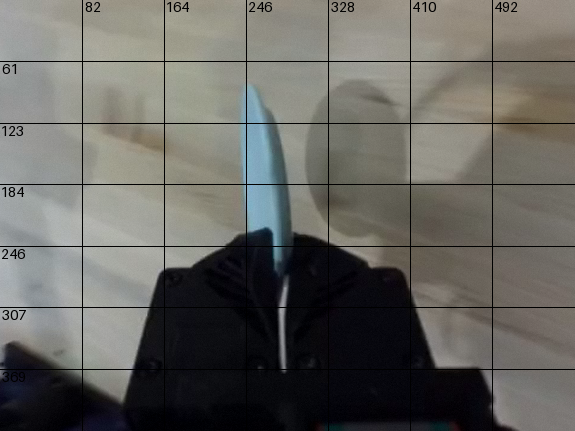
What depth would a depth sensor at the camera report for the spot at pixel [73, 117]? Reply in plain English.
It's roughly 435 mm from the lens.
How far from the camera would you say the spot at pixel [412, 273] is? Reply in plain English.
I'd say 341 mm.
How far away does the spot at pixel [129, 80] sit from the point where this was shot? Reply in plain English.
The spot at pixel [129, 80] sits about 400 mm away.
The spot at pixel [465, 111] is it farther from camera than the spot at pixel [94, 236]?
No.
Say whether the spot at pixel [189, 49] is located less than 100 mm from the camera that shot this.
No.
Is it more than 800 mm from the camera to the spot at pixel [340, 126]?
No.
